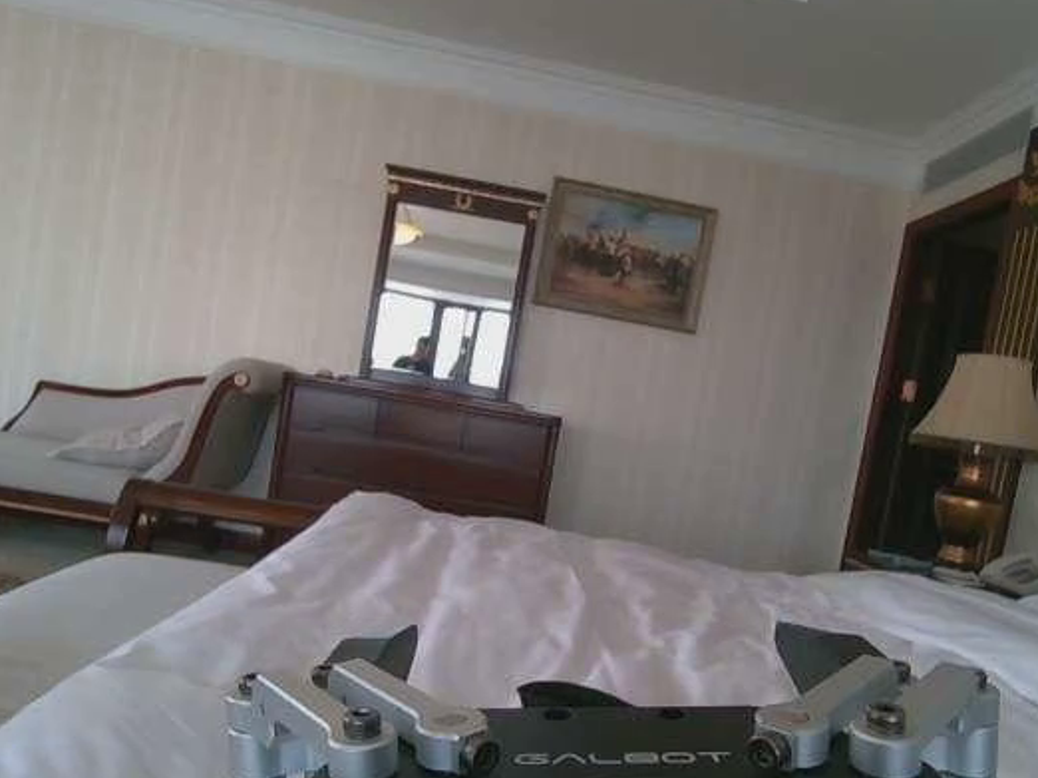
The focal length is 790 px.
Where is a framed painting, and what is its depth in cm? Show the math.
Location: (625, 255)
Endpoints: (544, 240), (704, 270)
Size in pixels = sqrt((704 - 544)^2 + (270 - 240)^2) = 163 px
Actual size: about 78.3 cm
Distance = focal length * actual size / size in pixels = 790 * 78.3 / 163 = 379.5 cm
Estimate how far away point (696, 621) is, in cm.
116.9
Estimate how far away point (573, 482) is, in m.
3.801
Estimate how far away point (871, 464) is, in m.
3.795
